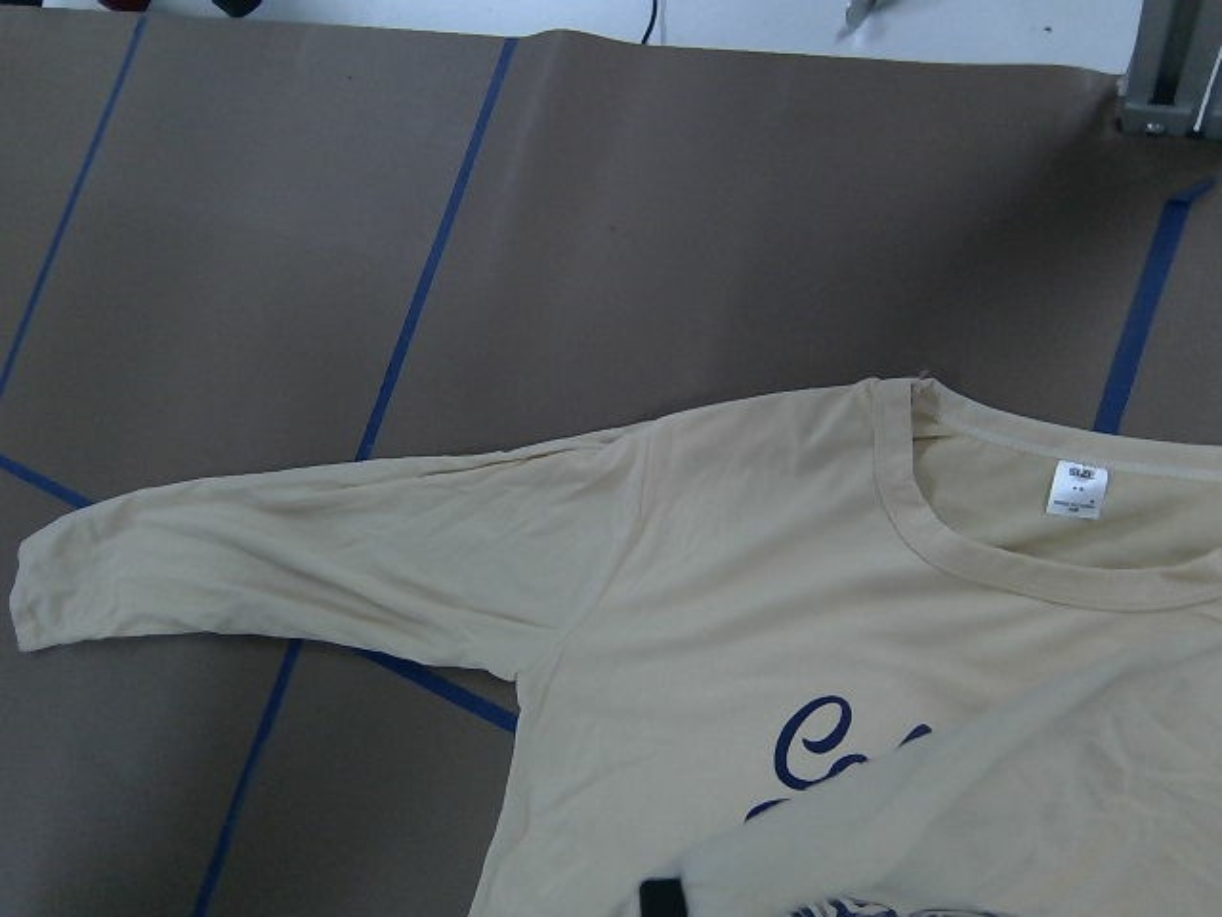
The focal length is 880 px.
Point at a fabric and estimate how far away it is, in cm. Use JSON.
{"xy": [736, 600], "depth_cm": 44.4}
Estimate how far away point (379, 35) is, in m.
0.63
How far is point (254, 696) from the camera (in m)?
0.56
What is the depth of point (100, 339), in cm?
69.8
